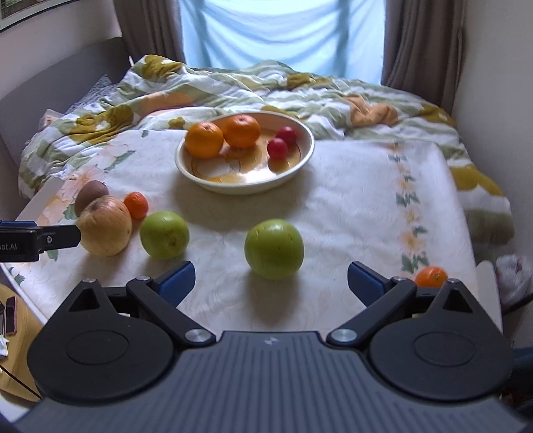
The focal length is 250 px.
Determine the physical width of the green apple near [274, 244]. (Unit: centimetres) 5.1 centimetres.
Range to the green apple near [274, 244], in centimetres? 20.2 centimetres.
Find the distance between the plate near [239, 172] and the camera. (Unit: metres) 0.333 metres.
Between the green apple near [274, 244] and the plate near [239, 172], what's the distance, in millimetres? 158 millimetres.
